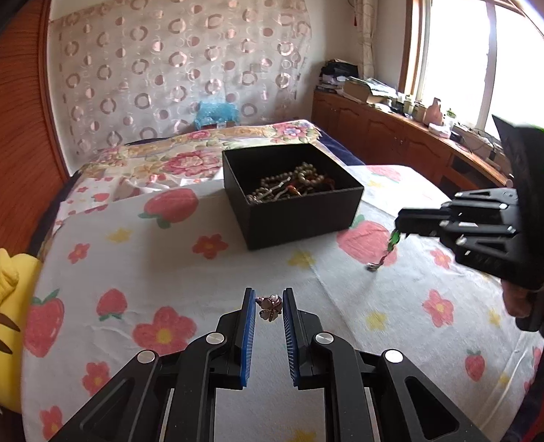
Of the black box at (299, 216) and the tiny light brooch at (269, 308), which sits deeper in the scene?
black box

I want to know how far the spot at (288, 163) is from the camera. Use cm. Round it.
32

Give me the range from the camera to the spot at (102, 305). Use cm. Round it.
16

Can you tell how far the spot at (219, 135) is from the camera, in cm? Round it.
126

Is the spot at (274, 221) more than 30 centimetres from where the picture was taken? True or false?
false

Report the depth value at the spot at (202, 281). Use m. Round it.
0.19

